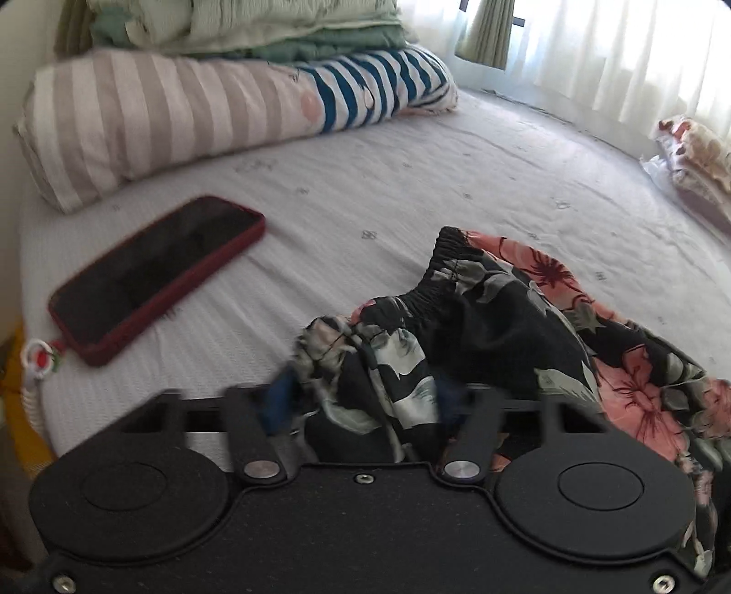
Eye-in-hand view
Give the depth of the striped bolster near x=183, y=124 relative to the camera. Report lengths in centimetres. If it isn't there, say "NOT_FOUND".
27.8
From pixel x=283, y=149, how far is the red case near x=156, y=274? Report lengths in centimetres. If it isn't there, say "NOT_FOUND".
25.6
Estimate how far from the lens pixel x=546, y=276 is. Report lengths in centimetres.
21.3
From the camera, how far is pixel x=435, y=103? Report lengths in centimetres.
64.4
